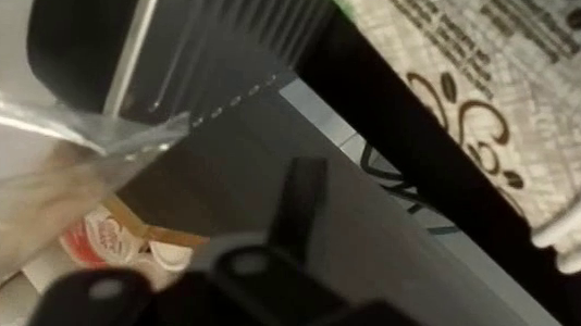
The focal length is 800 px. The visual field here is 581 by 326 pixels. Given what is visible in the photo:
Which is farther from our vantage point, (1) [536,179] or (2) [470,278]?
(2) [470,278]

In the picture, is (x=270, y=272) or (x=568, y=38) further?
(x=568, y=38)

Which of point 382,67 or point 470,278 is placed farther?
point 470,278

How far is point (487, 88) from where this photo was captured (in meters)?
0.186

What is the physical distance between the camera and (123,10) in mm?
209

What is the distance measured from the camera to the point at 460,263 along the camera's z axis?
45.3 cm

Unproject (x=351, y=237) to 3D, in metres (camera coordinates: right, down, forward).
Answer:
(0.033, 0.040, 0.430)

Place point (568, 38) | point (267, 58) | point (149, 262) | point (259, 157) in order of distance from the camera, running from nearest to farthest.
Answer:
point (568, 38)
point (267, 58)
point (149, 262)
point (259, 157)

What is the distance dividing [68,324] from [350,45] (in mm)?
235

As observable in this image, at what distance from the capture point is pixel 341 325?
9.5cm

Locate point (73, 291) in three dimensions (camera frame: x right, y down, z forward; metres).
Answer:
(-0.028, 0.017, 0.111)

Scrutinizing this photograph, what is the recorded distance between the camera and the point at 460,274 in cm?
44.9

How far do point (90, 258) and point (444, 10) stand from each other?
211 millimetres

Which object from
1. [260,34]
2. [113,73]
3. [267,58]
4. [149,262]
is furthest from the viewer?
[149,262]

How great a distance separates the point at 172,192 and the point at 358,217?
12.7 cm

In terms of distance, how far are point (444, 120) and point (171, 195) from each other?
168 mm

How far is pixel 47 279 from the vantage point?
1.192 feet

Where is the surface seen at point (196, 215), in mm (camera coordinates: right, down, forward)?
(-39, 22, 348)

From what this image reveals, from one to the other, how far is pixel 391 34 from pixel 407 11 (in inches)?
0.40

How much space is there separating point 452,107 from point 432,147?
125 mm

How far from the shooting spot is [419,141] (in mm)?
327

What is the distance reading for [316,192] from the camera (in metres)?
0.140

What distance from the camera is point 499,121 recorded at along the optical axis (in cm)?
18.7
